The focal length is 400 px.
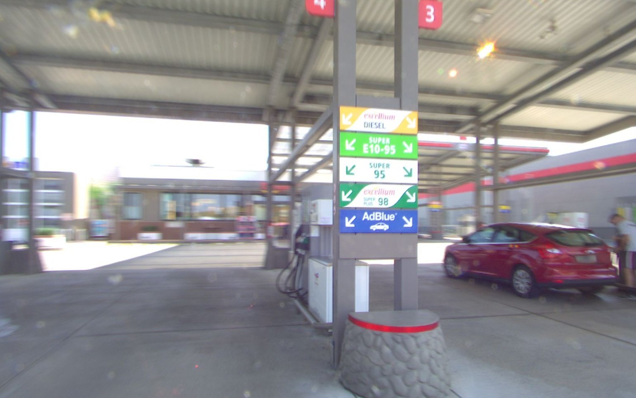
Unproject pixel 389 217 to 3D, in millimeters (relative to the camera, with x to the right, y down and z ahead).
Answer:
(747, 191, 4224)

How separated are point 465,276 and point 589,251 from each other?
12.4 feet

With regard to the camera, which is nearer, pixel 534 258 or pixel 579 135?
pixel 534 258

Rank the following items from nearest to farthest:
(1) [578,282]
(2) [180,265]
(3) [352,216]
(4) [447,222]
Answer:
(3) [352,216]
(1) [578,282]
(2) [180,265]
(4) [447,222]

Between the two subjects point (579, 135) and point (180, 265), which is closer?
point (180, 265)

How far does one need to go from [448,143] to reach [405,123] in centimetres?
2469

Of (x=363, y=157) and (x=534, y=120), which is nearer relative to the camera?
(x=363, y=157)

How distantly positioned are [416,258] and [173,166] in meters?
23.4

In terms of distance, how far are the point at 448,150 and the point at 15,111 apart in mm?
23970

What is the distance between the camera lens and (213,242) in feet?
76.0

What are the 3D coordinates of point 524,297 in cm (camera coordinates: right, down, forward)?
(405, 186, 786)

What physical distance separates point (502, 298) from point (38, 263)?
38.1 feet

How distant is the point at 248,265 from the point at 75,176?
15.2 meters

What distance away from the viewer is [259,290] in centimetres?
853

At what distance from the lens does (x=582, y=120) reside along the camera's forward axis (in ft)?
49.2

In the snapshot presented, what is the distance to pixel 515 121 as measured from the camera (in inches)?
591

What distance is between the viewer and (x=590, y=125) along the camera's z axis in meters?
15.4

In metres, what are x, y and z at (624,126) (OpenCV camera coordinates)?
(10.94, -2.48, 14.55)

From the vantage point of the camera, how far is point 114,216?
24374 mm

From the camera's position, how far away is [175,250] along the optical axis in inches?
725

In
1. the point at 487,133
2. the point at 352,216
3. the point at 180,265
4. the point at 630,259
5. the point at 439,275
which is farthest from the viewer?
the point at 487,133

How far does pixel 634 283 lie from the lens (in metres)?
7.74

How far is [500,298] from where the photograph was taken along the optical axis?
7997 mm
